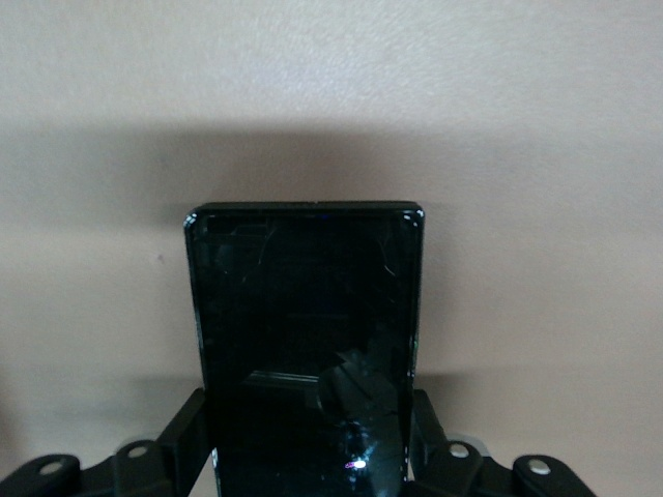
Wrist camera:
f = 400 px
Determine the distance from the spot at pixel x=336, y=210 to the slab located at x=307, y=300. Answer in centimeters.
2.9 cm
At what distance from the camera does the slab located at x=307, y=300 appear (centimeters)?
12.4 cm
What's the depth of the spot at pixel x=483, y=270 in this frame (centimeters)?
13.3 cm
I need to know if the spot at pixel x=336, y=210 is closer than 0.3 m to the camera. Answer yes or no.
yes
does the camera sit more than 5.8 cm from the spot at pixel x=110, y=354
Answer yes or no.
yes
